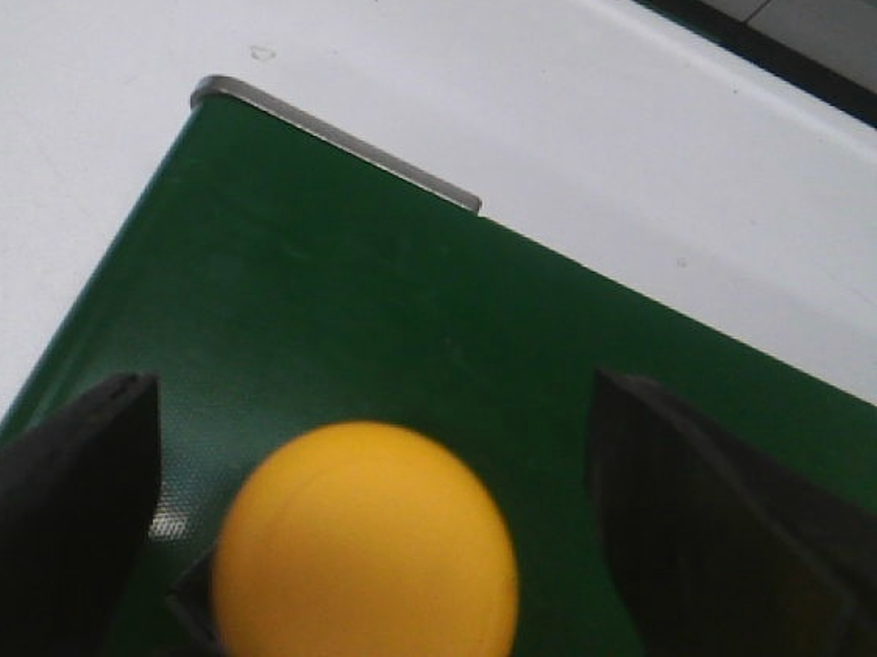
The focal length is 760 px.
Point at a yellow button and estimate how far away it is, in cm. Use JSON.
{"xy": [365, 546], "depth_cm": 11.1}
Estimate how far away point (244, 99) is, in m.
0.196
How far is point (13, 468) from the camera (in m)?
0.082
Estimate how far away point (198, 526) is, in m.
0.158
